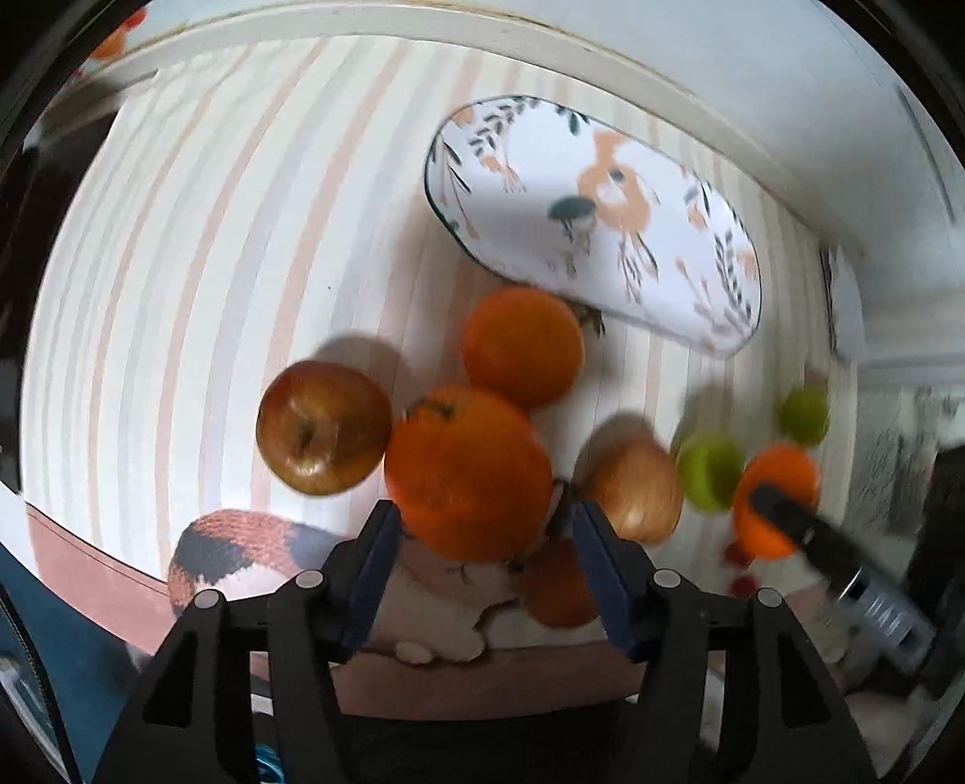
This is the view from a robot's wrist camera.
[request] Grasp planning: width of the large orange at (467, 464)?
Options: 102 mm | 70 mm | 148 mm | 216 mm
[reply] 70 mm
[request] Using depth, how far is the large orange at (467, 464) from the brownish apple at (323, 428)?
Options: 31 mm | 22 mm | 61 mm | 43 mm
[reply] 61 mm
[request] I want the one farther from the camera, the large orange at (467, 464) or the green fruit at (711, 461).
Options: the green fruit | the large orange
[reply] the green fruit
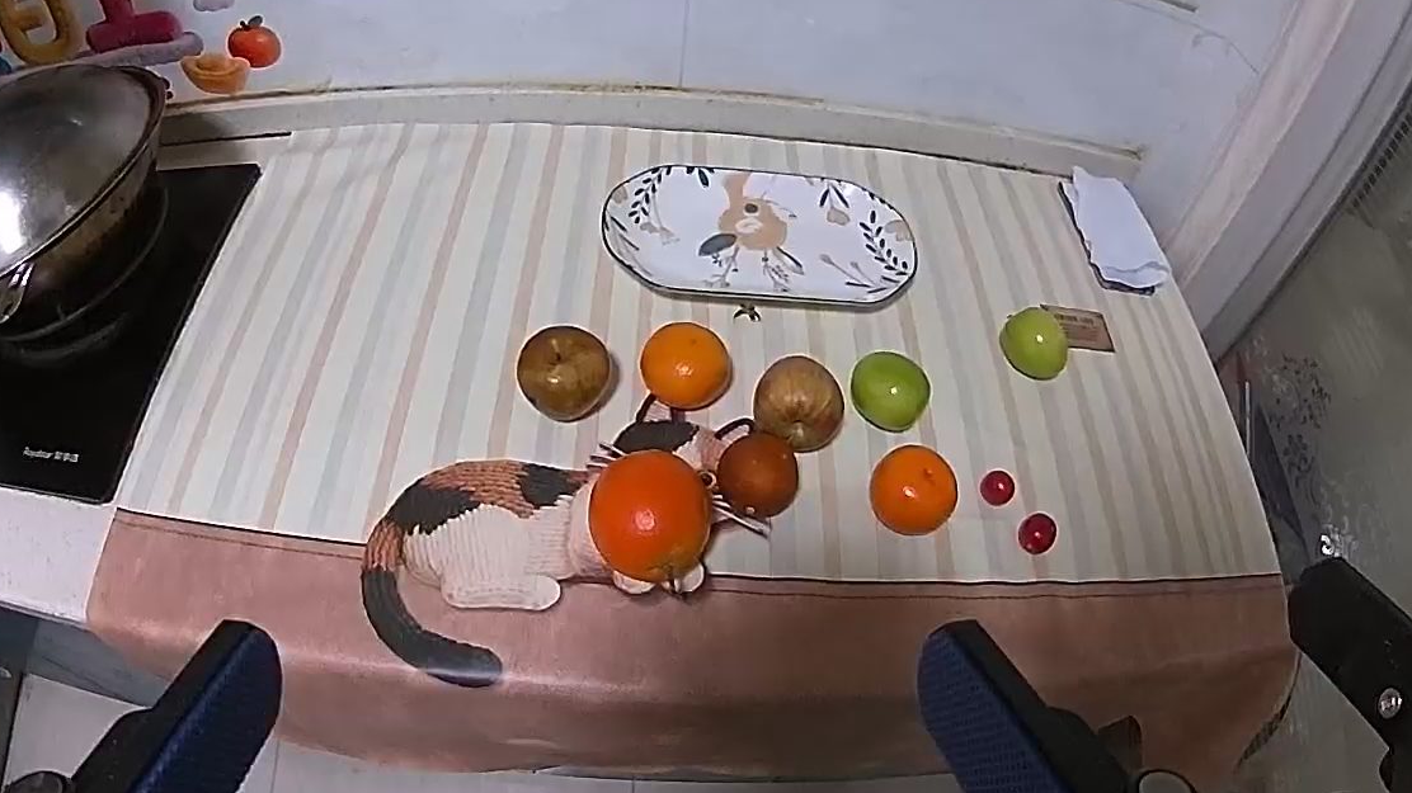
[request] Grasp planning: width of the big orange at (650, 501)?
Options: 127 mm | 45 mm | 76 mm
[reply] 76 mm
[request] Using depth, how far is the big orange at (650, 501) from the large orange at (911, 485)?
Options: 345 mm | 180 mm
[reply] 180 mm
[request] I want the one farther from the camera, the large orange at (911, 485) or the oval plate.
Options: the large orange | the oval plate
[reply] the oval plate
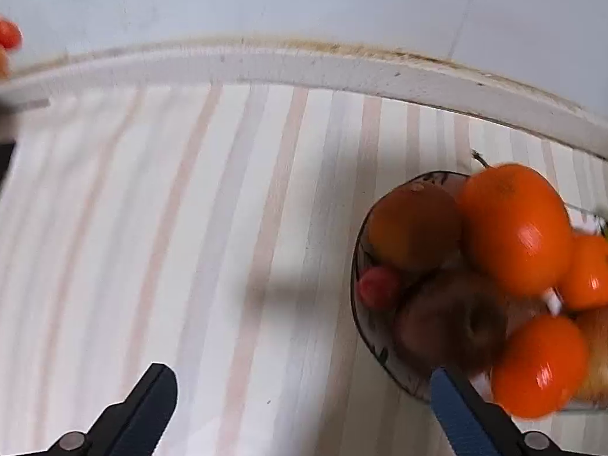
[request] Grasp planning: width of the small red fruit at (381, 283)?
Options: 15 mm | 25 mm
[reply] 25 mm
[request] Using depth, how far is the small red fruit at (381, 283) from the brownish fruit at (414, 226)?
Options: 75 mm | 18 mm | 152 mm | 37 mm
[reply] 37 mm
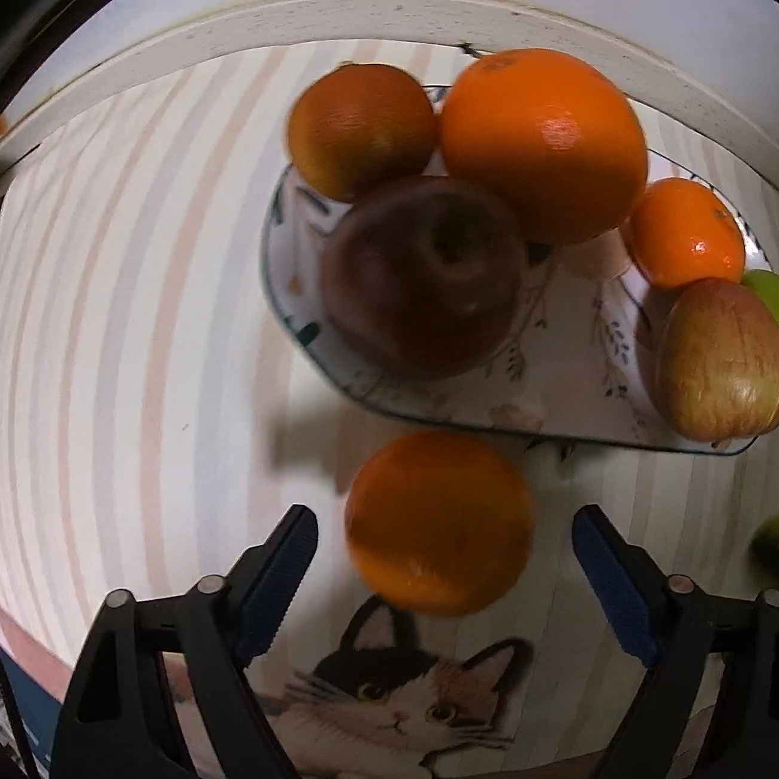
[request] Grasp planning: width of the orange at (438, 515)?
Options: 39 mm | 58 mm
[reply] 58 mm
